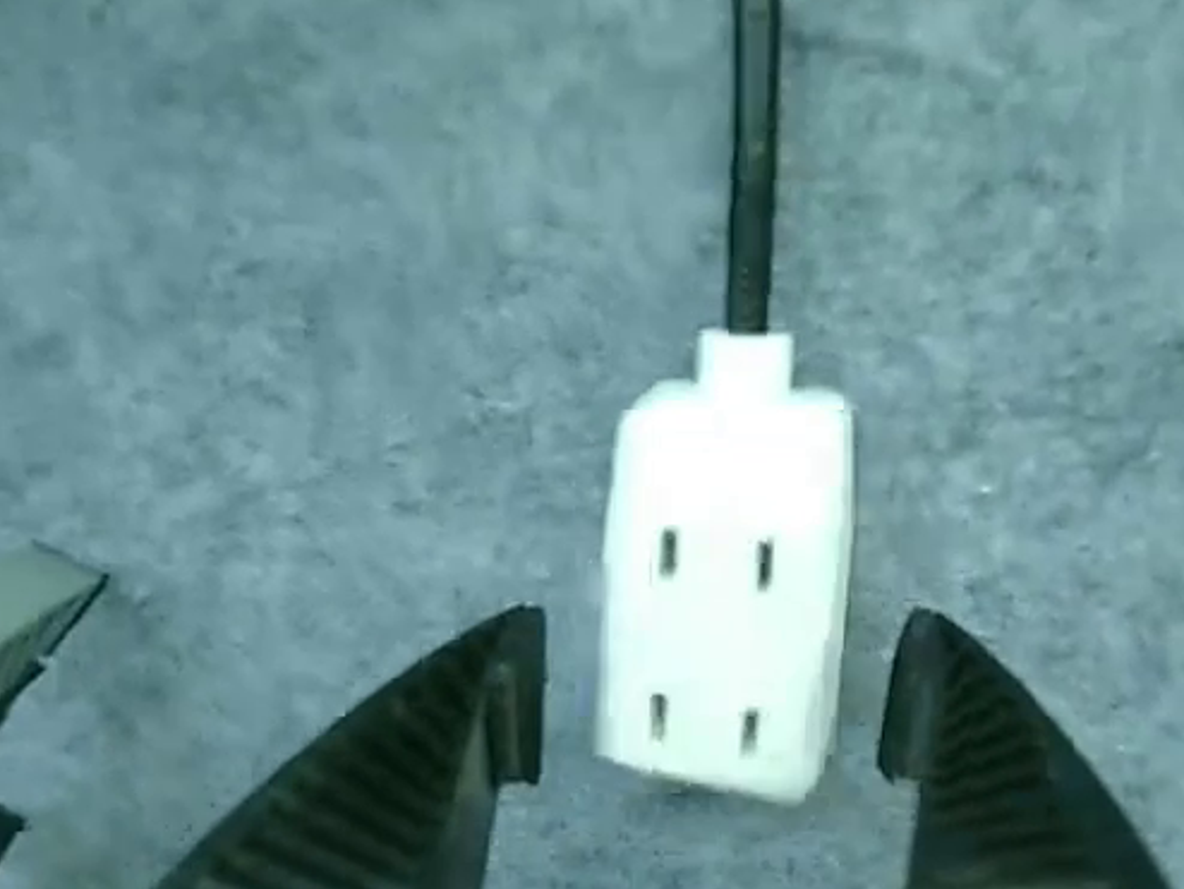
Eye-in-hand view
Would you mind estimating how wide the white rectangular plastic outlet block is? Roughly is fine. Tell me briefly.
Just about 3 cm.

Can you estimate how long the white rectangular plastic outlet block is? Roughly is fine. Tell me briefly.
Estimated 6 cm.

